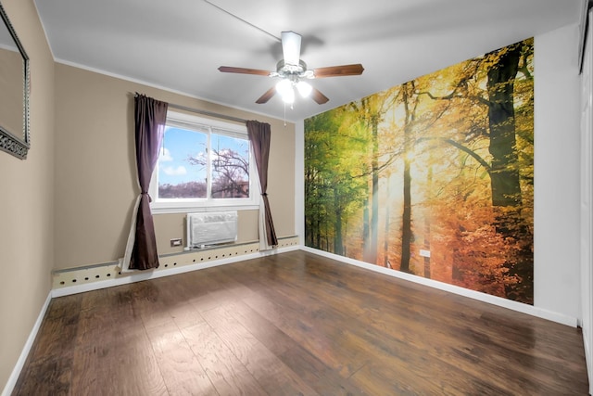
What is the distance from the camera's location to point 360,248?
3490 mm

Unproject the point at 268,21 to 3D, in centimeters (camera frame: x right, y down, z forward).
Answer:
(-24, -147, 188)

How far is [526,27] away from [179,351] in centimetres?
384

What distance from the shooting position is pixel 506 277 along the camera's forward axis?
86.8 inches

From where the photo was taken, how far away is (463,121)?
246cm

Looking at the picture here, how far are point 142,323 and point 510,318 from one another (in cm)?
324

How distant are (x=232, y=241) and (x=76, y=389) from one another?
2.45 metres

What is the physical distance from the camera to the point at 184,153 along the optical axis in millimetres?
3328

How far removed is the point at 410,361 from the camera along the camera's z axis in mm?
1497

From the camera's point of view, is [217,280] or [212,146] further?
[212,146]

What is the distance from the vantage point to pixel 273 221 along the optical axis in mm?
4270

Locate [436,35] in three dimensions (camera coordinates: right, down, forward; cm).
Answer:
(130, -150, 208)

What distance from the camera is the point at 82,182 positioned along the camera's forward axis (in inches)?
101

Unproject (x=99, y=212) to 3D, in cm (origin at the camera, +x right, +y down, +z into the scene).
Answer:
(-232, 17, 265)

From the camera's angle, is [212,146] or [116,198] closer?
[116,198]

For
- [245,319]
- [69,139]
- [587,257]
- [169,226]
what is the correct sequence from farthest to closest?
[169,226], [69,139], [245,319], [587,257]

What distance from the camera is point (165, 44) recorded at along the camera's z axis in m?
2.21

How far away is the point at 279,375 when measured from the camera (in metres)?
1.37

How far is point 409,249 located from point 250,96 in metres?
3.10

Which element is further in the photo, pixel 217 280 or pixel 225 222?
pixel 225 222

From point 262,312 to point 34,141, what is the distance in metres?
2.30

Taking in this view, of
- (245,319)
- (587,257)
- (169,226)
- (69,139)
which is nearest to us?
(587,257)

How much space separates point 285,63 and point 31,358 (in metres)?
2.90
